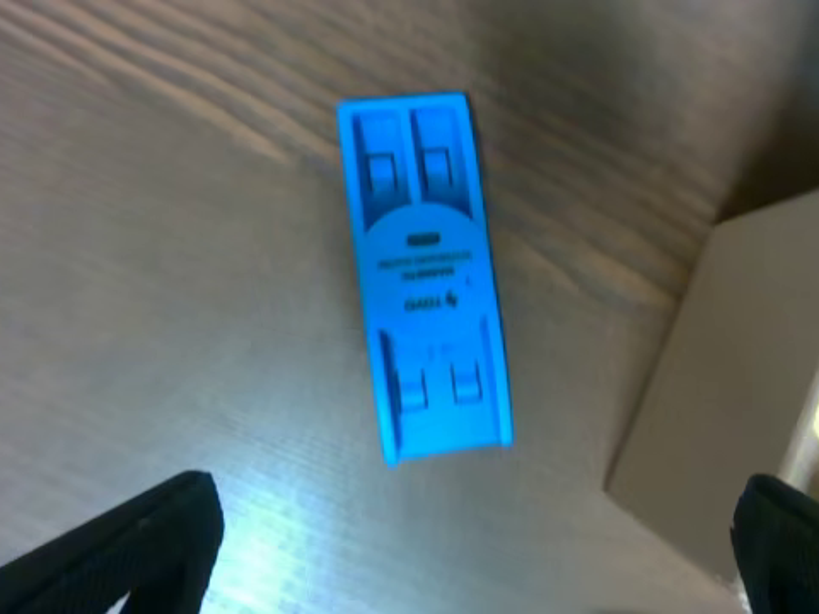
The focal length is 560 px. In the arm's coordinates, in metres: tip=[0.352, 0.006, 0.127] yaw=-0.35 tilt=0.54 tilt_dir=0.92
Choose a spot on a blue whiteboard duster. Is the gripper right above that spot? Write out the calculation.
Blue whiteboard duster: at (406, 135)
Where the gripper would land: (414, 409)
Offset right in the image ≈ -0.005 m
Offset up in the image ≈ 0.109 m
Image right, in the arm's axes = (cos(yaw), sin(yaw)) = (cos(-0.35), sin(-0.35)) = (0.939, -0.343)
Image up, in the arm's axes = (-sin(yaw), cos(yaw)) = (0.343, 0.939)
Move = offset right × image right + offset up × image up = -0.005 × (0.939, -0.343) + 0.109 × (0.343, 0.939) = (0.033, 0.104) m
New position = tip + move = (0.352, 0.006) + (0.033, 0.104) = (0.385, 0.110) m
Length of the move = √(0.033² + 0.104²) = 0.109 m
Lined up (within 0.02 m)? 0.109 ≥ 0.02, so no
